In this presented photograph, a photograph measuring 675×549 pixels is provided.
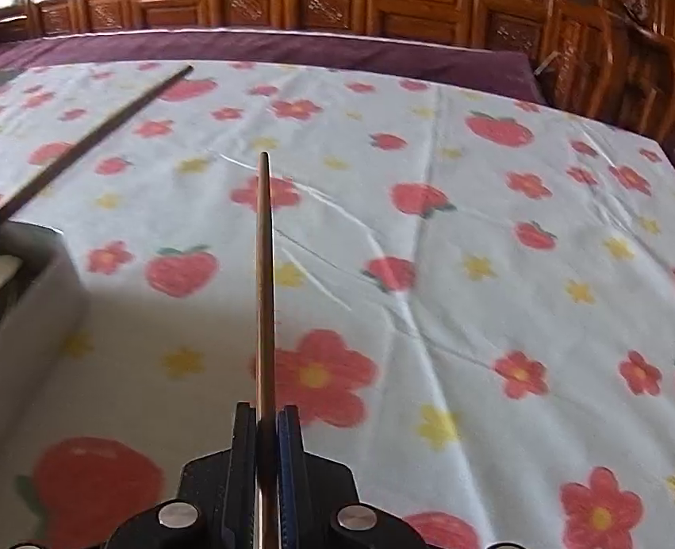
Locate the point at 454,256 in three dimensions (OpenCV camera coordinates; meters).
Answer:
(0.085, -0.013, 0.350)

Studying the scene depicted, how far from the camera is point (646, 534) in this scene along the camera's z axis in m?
0.199

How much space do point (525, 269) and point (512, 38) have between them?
98.2 centimetres

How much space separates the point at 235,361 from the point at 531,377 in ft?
0.580

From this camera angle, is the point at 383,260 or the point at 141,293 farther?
the point at 383,260

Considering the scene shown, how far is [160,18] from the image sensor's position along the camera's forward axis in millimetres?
1236

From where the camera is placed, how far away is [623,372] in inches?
10.99

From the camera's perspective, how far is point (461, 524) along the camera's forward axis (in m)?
0.208

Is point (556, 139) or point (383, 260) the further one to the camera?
point (556, 139)

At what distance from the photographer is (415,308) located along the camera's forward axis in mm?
311

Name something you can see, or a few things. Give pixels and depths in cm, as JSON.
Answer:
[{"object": "strawberry-and-flower tablecloth", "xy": [468, 274], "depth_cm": 33.7}, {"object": "open grey metal utensil box", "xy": [32, 313], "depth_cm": 23.1}]

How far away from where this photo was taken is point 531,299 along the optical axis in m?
0.323

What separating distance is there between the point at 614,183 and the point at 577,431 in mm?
319

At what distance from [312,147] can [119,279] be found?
0.228m

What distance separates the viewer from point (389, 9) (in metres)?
1.111

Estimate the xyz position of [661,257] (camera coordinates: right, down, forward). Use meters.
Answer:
(0.296, -0.019, 0.372)

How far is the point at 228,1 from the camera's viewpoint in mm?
1182

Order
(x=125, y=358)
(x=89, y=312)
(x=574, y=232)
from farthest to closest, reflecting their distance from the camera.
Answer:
(x=574, y=232), (x=89, y=312), (x=125, y=358)
